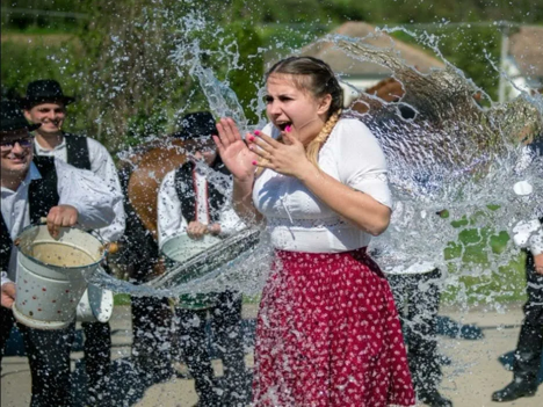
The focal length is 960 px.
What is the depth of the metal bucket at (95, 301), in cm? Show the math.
Opposite edges: (94, 284), (94, 322)
True size ≈ 20.1 cm
Size in pixels = 322 - 284 = 38 px
Distance = focal length × true size / size in pixels = 960 × 20.1 / 38 = 507.8 cm
